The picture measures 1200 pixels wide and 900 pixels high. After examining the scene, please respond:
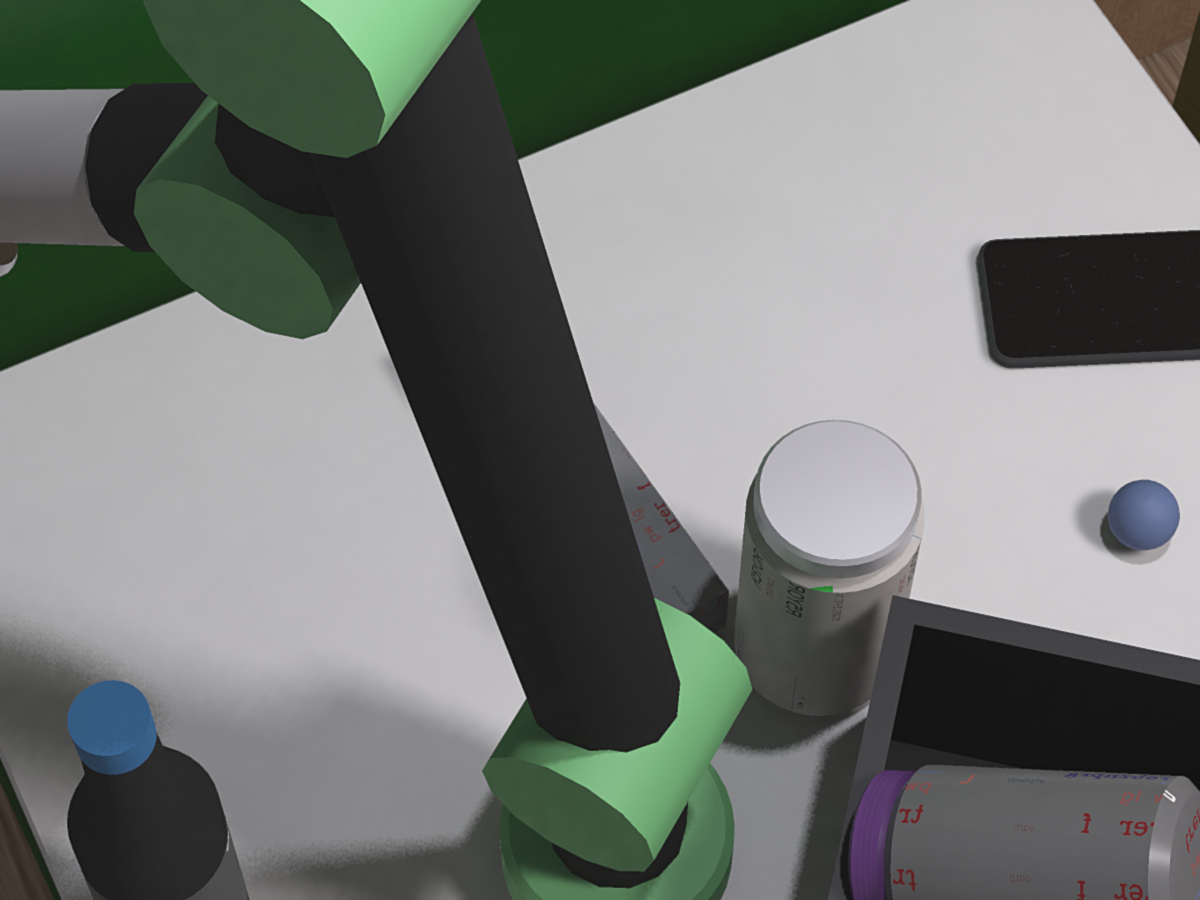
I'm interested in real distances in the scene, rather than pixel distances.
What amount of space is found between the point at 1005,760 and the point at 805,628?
12.7 centimetres

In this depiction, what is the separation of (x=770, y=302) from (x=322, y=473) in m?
0.234

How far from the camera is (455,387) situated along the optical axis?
922 mm

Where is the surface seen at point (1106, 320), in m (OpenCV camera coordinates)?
(0.244, -0.062, 1.401)

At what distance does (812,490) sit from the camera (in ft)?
3.921

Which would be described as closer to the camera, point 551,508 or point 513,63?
point 551,508

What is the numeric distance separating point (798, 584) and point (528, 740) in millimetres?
144

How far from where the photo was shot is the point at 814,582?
1.194 meters

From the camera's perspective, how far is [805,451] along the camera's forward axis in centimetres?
120.4

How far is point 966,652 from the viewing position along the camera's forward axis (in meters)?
1.207

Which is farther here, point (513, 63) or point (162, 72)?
point (513, 63)

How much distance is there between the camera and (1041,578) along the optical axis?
1341 millimetres

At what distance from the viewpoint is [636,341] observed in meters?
1.405

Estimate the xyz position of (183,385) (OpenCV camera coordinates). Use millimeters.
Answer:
(-199, -31, 1393)

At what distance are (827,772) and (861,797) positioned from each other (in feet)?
0.500

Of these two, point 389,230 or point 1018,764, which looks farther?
point 1018,764

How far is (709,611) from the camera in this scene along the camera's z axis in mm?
1304
